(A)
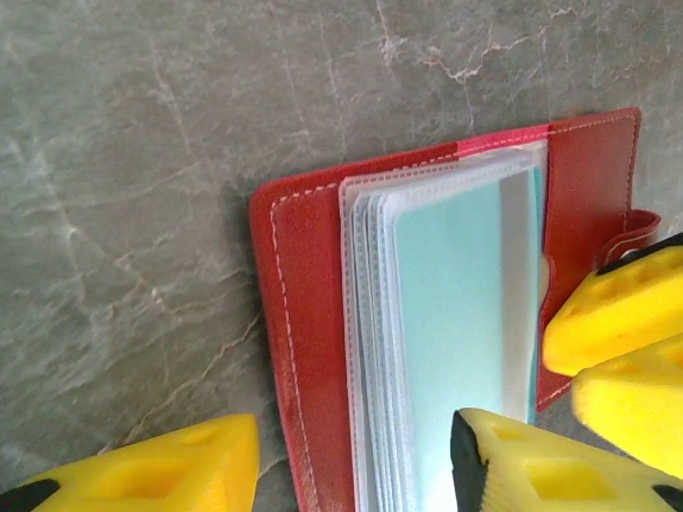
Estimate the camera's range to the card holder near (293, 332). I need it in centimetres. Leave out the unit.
9.3
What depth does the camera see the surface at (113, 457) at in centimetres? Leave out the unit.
7.2
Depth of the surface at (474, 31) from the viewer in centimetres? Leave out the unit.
11.9
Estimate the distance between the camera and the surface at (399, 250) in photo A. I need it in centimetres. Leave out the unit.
9.6
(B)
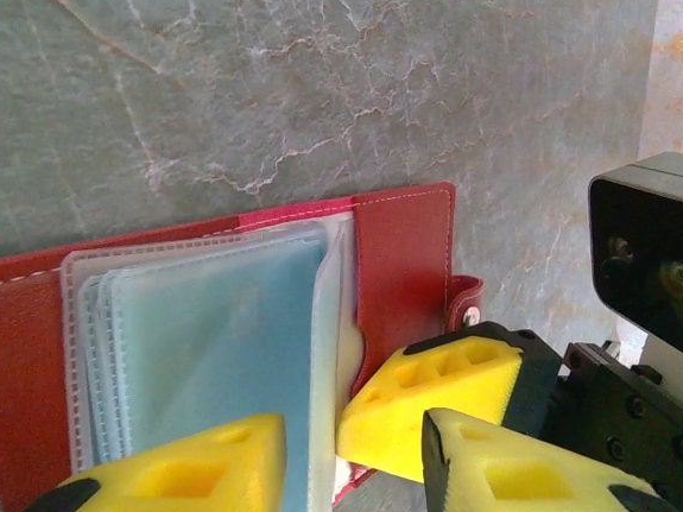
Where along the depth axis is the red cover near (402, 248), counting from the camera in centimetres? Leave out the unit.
16.5
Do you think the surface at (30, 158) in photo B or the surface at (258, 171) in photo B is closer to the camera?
surface at (30, 158) in photo B
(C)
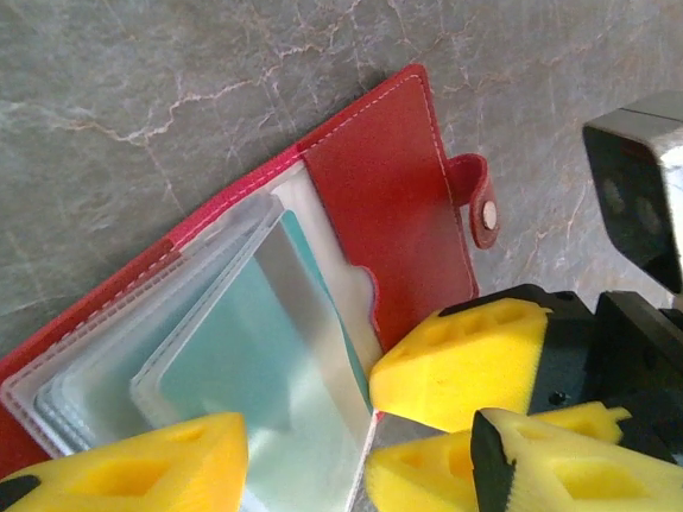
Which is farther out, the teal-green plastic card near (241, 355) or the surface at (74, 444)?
teal-green plastic card near (241, 355)
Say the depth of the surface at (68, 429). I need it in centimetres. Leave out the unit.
8.6
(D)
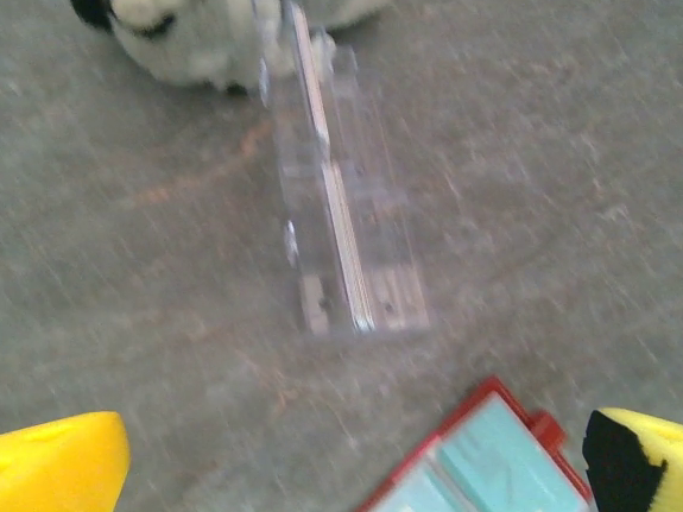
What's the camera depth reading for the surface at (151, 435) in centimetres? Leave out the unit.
27.6
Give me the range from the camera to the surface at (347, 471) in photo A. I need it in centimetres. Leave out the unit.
10.9
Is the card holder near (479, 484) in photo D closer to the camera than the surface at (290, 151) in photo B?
no
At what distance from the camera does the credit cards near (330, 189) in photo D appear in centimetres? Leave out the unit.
24.0
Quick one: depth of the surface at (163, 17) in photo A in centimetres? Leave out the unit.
7.4
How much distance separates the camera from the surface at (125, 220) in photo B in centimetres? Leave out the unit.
9.3
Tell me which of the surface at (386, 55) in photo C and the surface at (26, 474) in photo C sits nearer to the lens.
surface at (26, 474) in photo C
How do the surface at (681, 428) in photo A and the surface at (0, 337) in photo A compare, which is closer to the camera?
surface at (0, 337) in photo A
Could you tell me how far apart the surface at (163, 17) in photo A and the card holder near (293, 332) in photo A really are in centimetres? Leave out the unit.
5.9
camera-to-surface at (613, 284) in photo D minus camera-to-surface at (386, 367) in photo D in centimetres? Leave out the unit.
5.7
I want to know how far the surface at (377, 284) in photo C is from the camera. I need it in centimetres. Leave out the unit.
15.6
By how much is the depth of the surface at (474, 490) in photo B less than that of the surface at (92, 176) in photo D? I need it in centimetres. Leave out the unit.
25.6
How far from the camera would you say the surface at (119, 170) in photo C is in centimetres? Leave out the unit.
9.9
